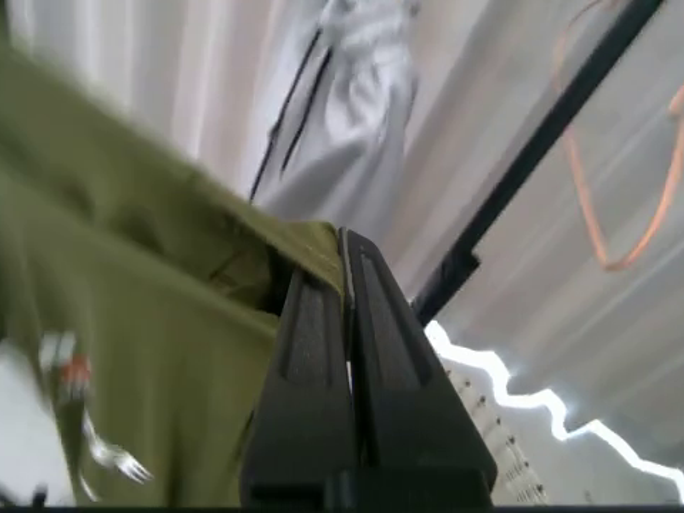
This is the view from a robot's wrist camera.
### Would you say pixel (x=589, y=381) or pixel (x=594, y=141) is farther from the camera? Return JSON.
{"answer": "pixel (x=589, y=381)"}

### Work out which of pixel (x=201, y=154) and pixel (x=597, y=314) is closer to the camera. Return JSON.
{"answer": "pixel (x=597, y=314)"}

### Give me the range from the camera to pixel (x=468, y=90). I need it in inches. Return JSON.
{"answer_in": 41.3}

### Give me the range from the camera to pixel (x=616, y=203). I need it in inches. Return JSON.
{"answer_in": 42.3}

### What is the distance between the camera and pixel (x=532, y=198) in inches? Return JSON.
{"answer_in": 44.9}

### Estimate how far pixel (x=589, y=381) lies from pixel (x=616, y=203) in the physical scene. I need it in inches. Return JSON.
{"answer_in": 22.0}

